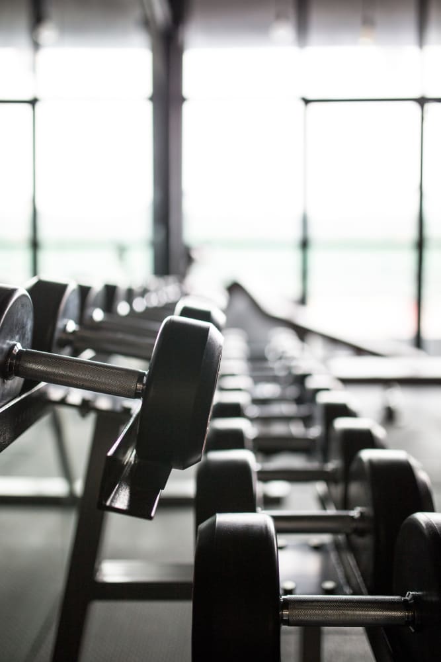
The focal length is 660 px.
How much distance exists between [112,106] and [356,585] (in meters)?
4.37

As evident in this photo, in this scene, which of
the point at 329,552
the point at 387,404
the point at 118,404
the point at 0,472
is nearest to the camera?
the point at 118,404

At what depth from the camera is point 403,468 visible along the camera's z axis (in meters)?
0.93

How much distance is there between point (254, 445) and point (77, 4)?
14.6 ft

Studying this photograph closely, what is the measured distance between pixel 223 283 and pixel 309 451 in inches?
83.5

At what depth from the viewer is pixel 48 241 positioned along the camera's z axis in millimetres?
4848

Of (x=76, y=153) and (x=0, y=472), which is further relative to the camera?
(x=76, y=153)

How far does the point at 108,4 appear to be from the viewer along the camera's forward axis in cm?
487

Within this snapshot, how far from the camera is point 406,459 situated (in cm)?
95

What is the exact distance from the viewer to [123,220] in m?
5.06

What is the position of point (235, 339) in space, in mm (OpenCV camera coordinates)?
(70, 40, 3180)

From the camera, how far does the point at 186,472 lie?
2.57 m

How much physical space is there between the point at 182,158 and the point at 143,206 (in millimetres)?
484

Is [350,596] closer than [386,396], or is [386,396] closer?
[350,596]

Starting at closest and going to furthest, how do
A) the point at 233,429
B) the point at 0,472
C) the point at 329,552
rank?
1. the point at 233,429
2. the point at 329,552
3. the point at 0,472

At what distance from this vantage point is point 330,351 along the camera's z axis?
5.37 meters

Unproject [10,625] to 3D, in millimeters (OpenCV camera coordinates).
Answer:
(-448, 626, 1397)

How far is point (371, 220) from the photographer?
16.4 ft

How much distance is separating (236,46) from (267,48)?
0.80 ft

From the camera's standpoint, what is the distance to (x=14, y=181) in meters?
4.75

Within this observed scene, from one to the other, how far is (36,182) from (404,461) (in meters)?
4.29

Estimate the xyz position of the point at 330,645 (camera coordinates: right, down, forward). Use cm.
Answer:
(23, 66, 137)

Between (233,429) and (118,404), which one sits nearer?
(118,404)
